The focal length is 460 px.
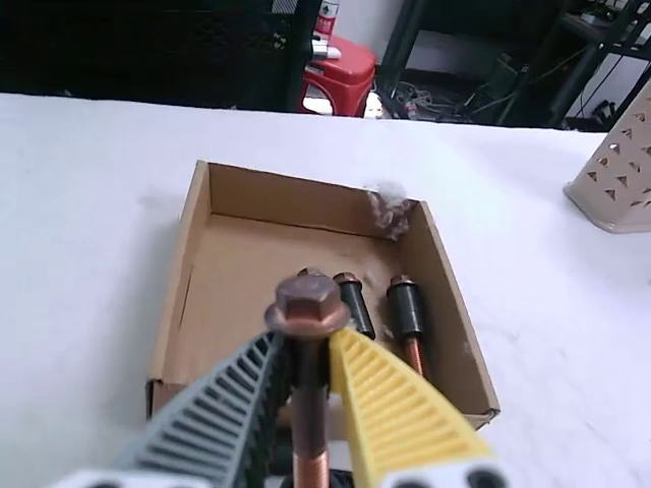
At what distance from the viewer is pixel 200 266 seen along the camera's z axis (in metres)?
0.288

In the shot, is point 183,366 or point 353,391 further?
point 183,366

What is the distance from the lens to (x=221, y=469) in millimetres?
84

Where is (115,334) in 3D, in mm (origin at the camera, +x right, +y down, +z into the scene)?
(-109, 48, 239)

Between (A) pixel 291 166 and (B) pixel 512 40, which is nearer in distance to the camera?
(A) pixel 291 166

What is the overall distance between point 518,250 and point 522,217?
6.8cm

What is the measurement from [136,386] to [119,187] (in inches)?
6.11

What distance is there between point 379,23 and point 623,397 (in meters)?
2.010

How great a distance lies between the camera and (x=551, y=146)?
26.56 inches

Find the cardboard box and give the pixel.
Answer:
(183, 276)

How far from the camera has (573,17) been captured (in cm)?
165.8

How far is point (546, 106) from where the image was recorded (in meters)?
1.928

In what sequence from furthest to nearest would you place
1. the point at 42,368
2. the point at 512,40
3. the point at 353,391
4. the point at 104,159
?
the point at 512,40 → the point at 104,159 → the point at 42,368 → the point at 353,391

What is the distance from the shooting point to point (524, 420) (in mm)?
284

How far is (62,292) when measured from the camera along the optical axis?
24.7cm

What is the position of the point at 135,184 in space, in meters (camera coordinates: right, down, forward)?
(-0.136, -0.042, 0.329)

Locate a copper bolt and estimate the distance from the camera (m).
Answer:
[308, 336], 0.112 m

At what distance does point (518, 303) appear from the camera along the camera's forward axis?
14.54 inches

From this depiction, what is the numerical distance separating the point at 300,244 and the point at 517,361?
17.2 cm
